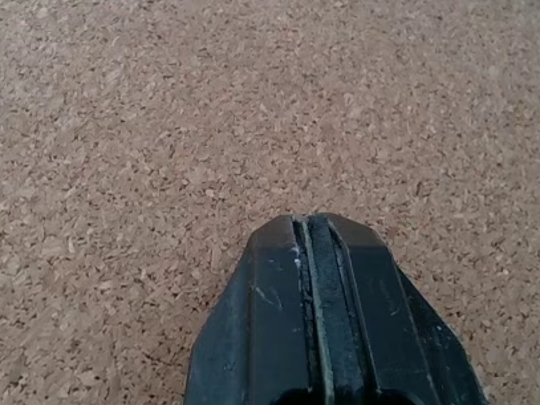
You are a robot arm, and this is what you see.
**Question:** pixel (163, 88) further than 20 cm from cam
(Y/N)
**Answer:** N

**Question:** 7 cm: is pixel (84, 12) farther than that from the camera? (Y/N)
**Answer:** Y

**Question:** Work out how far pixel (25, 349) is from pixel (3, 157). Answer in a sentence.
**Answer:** Measured point to point, pixel (25, 349) and pixel (3, 157) are 4.6 cm apart.

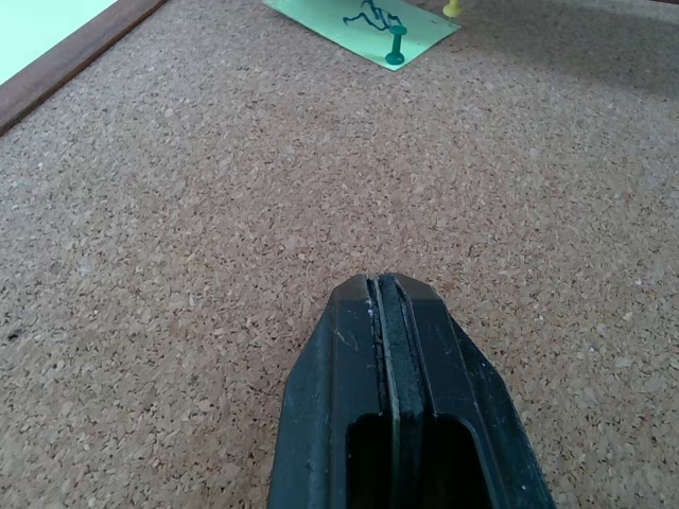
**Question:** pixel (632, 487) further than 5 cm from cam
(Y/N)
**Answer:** Y

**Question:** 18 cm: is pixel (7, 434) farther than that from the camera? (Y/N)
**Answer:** N

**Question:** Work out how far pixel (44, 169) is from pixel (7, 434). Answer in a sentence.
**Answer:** Measured point to point, pixel (44, 169) and pixel (7, 434) are 8.3 cm apart.

